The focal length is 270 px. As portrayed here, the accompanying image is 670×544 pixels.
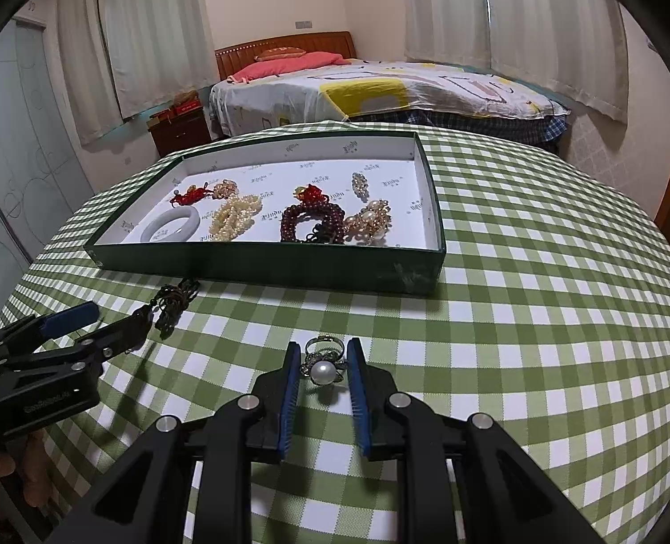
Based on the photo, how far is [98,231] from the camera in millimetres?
212

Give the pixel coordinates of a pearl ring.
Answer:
[323,370]

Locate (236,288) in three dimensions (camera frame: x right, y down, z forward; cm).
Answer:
(-6.6, 1.1, 17.5)

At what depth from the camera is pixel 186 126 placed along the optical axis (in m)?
1.661

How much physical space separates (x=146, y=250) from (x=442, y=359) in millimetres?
213

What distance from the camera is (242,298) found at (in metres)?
0.169

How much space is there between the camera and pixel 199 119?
1684 millimetres

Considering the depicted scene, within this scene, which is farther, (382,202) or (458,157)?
(458,157)

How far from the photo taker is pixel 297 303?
162 millimetres

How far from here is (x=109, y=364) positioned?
0.135 metres

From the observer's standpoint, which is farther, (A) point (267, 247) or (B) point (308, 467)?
(A) point (267, 247)

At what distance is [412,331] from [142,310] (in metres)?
0.165

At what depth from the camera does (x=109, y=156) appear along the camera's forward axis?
5.410 ft

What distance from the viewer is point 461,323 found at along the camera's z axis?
140mm

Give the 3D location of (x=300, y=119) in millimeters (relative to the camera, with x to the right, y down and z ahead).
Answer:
(-79, -373, 587)

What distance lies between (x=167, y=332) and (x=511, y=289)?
0.228m

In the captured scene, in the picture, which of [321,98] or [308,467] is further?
[321,98]

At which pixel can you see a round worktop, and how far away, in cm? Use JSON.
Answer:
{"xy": [531, 290], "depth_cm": 14.9}

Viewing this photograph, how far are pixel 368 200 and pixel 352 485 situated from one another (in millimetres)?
211
